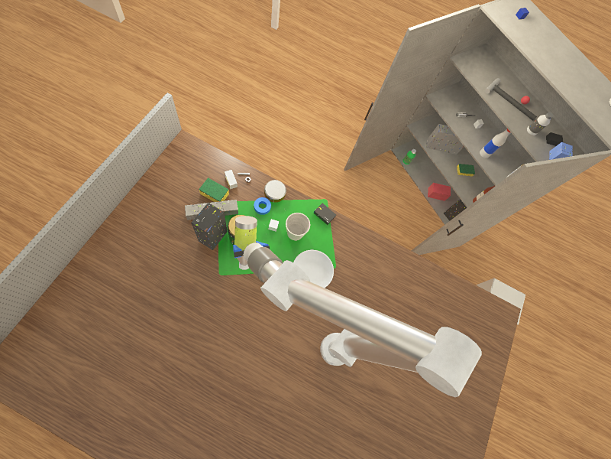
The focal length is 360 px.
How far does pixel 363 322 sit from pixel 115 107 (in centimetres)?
250.4

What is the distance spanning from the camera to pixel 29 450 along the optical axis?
1.72 m

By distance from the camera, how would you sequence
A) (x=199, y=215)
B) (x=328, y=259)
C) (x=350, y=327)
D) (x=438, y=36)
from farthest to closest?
(x=438, y=36) → (x=328, y=259) → (x=199, y=215) → (x=350, y=327)

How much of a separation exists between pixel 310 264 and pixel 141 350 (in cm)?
62.8

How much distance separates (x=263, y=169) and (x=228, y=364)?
5.092 feet

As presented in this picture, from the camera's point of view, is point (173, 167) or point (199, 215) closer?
point (199, 215)

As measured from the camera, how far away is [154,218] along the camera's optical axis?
51.75 inches

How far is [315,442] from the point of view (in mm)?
1122

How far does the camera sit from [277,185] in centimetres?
139.2

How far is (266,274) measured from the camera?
0.85m

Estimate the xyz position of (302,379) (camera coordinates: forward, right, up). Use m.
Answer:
(1.184, -0.011, -0.493)

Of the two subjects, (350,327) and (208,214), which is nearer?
(350,327)

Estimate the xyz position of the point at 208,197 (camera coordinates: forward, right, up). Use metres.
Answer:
(1.361, -0.370, 0.120)

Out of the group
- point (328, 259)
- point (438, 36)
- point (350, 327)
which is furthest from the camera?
point (438, 36)

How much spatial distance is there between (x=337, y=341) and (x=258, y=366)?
1.014 feet

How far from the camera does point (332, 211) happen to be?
1.40 m

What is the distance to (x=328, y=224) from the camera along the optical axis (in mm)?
1397

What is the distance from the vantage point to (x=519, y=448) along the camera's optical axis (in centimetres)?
203.4

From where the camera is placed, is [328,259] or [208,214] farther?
[328,259]

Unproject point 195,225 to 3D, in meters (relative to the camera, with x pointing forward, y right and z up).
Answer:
(1.139, -0.348, 0.013)

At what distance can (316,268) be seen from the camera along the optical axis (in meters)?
1.32

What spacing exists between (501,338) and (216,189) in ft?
3.93

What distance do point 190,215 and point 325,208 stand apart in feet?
1.66
